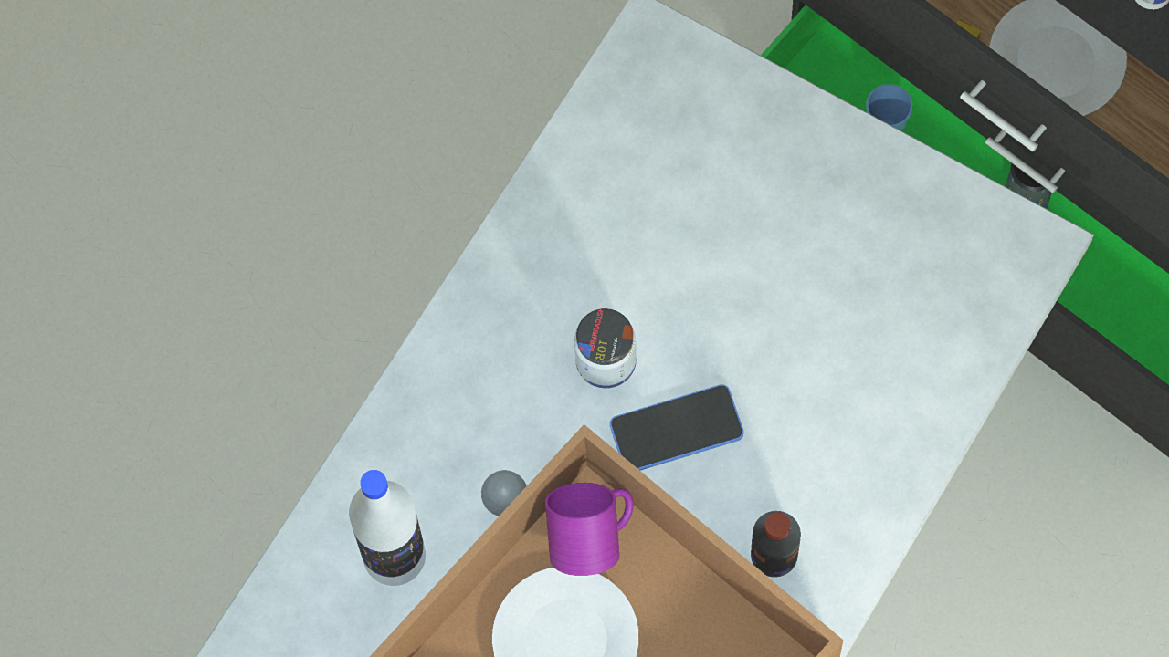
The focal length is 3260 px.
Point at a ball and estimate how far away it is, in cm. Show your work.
Position in the image: (501, 490)
Opposite edges: (485, 505), (515, 472)
Size in the image = √((515 − 485)² + (505 − 472)²) = 45 px
Actual size ≈ 5.4 cm
Depth = focal length × actual size ÷ size in the image = 3260 × 5.4 ÷ 45 = 391.2 cm
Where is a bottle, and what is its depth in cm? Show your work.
Position in the image: (386, 530)
Opposite edges: (355, 536), (417, 518)
Size in the image = √((417 − 355)² + (536 − 518)²) = 65 px
Actual size ≈ 7.3 cm
Depth = focal length × actual size ÷ size in the image = 3260 × 7.3 ÷ 65 = 366.1 cm
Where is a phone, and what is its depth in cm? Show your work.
Position in the image: (678, 427)
Opposite edges: (616, 446), (736, 410)
Size in the image = √((736 − 616)² + (446 − 410)²) = 125 px
Actual size ≈ 15.3 cm
Depth = focal length × actual size ÷ size in the image = 3260 × 15.3 ÷ 125 = 399.0 cm
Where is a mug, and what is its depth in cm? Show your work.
Position in the image: (584, 527)
Opposite edges: (589, 483), (589, 575)
Size in the image = 575 − 483 = 92 px
Actual size ≈ 11.5 cm
Depth = focal length × actual size ÷ size in the image = 3260 × 11.5 ÷ 92 = 407.5 cm
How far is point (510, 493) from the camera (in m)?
3.907
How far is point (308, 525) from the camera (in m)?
3.956
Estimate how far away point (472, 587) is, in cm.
390.8
